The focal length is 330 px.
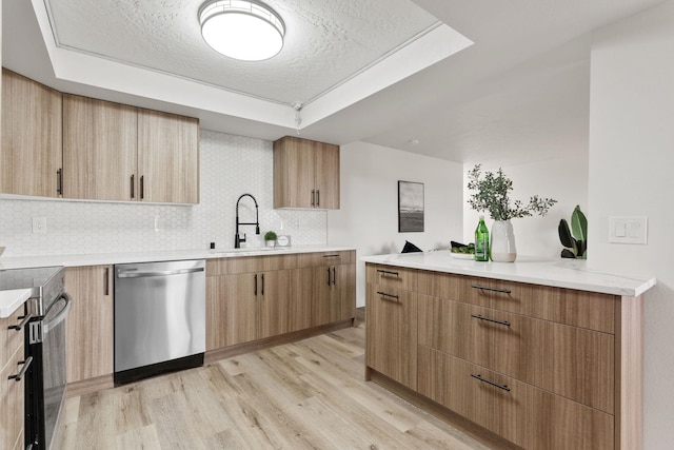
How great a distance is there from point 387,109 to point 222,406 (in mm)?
2648

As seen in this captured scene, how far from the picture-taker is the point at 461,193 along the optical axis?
6.51 metres

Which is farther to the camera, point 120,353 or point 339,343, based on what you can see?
point 339,343

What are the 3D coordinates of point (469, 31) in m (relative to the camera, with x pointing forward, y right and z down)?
(1.80, 0.73, -1.07)

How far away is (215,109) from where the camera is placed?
9.47ft

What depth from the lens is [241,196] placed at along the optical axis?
3.65m

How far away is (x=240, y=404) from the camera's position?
2221mm

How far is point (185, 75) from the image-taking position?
2.68 meters

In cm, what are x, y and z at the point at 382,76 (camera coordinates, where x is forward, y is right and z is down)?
(247, 35, -113)

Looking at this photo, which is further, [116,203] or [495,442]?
[116,203]

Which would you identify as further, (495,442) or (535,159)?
(535,159)

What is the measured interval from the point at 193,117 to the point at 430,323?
8.84ft

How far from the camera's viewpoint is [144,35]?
212cm

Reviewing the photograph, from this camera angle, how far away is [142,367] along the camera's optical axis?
2.53 m

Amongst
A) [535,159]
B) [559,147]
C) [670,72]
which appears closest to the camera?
[670,72]

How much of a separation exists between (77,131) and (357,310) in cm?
350

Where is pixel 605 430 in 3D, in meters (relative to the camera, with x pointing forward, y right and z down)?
(1.31, 1.07, 0.82)

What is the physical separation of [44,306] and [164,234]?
173cm

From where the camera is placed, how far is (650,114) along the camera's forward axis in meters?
1.58

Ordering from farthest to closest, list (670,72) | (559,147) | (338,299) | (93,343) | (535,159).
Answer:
(535,159) → (559,147) → (338,299) → (93,343) → (670,72)

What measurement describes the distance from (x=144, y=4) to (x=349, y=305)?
3170 millimetres

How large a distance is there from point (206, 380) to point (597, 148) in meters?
3.02

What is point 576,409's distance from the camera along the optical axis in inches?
54.6
